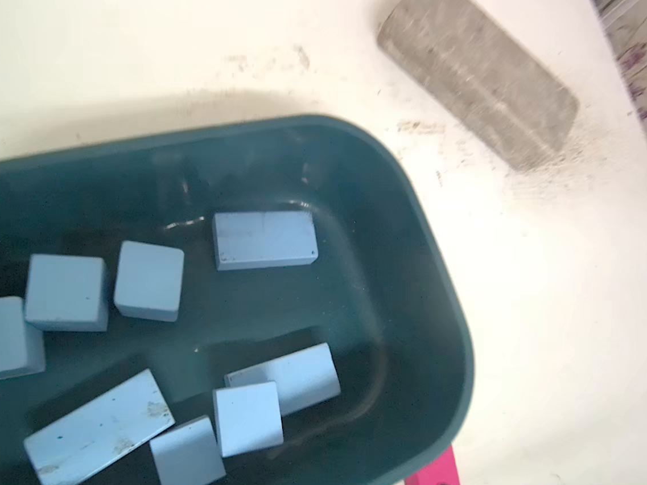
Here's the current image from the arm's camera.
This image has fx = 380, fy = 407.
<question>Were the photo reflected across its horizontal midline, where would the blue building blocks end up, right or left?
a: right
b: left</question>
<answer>b</answer>
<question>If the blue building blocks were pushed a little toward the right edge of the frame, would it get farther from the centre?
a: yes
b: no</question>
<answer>b</answer>
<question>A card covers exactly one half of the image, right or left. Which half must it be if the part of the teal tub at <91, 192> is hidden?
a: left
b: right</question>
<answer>a</answer>
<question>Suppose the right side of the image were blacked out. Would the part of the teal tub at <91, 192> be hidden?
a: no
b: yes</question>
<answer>a</answer>
